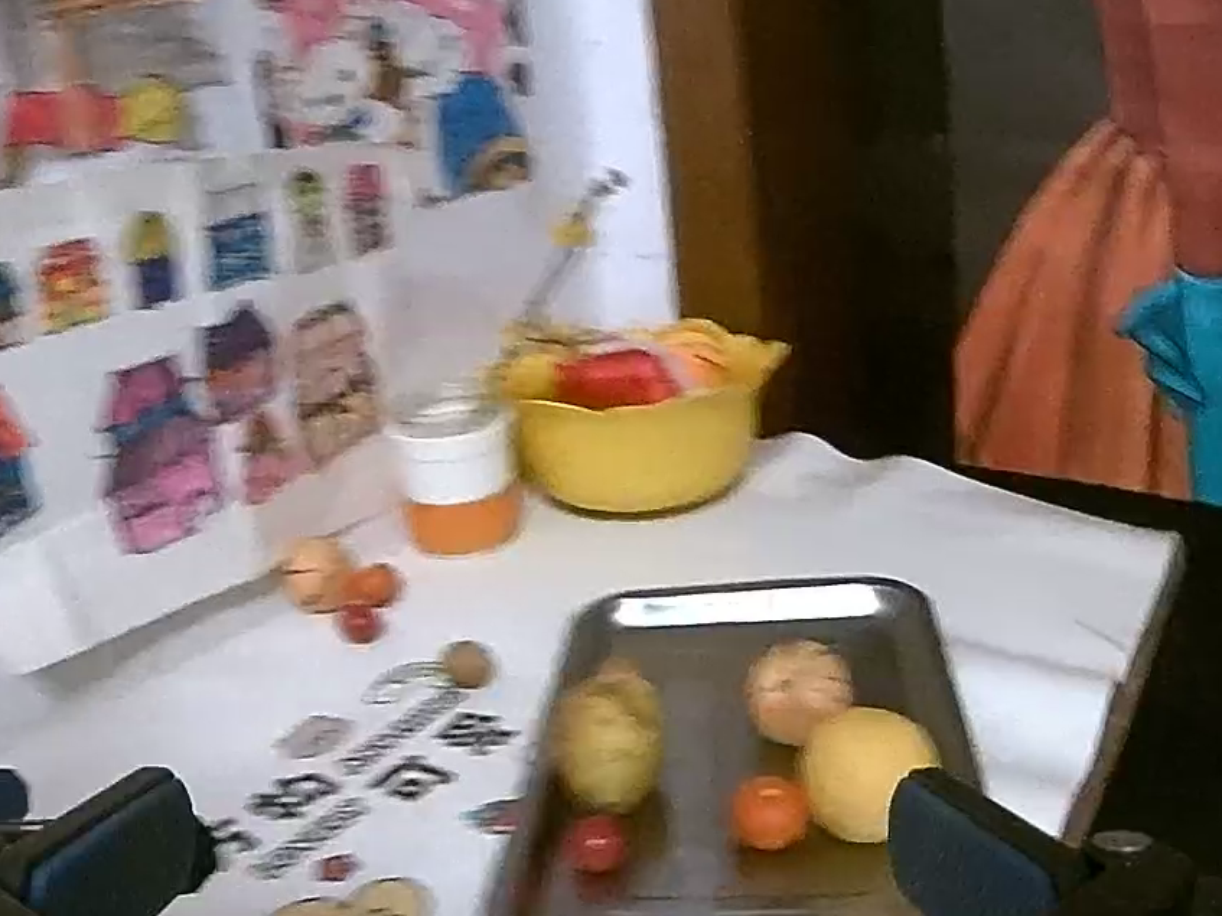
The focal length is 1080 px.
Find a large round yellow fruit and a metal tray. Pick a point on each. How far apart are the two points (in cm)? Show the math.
Large round yellow fruit: at (860, 750), depth ≈ 42.1 cm
Metal tray: at (691, 900), depth ≈ 42.0 cm
Offset in the image plane ≈ 9.2 cm
Depth offset = 42.1 − 42.0 = 0.1 cm
Total distance = √(offset in the image plane² + depth offset²) = √(9.2² + 0.1²) = 9.2 cm
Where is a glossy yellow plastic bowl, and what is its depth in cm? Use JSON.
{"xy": [652, 458], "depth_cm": 74.1}
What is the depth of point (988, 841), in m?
0.101
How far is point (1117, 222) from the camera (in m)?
0.847
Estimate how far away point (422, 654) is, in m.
0.638
